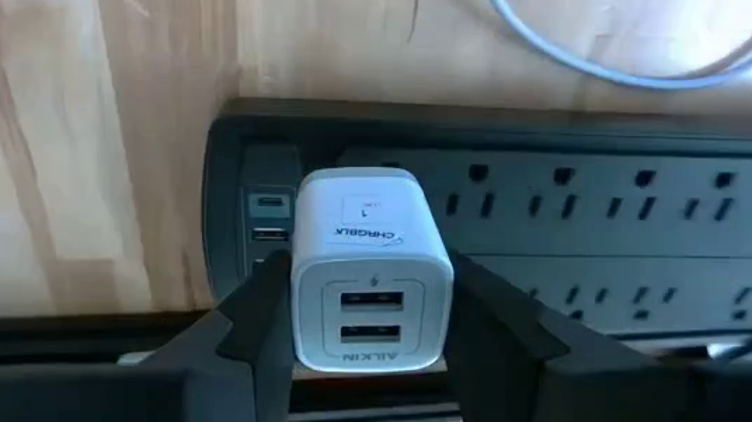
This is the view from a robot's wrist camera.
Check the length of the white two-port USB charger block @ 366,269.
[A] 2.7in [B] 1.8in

[B]

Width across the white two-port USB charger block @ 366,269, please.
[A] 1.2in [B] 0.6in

[A]

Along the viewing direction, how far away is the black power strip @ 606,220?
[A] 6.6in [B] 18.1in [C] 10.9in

[A]

